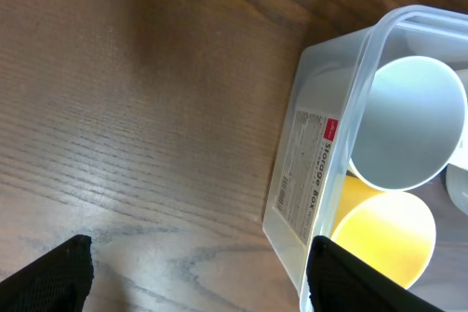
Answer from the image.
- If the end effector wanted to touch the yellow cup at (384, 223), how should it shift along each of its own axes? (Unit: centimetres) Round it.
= right 12, down 6, forward 8
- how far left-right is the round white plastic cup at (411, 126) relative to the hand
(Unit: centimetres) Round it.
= right 14
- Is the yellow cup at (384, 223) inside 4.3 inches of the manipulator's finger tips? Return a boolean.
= False
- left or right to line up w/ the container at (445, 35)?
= right
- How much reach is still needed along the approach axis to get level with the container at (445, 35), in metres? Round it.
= 0.10
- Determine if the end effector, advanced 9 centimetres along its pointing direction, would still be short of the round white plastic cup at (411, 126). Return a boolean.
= True
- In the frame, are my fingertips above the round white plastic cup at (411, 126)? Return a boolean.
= False
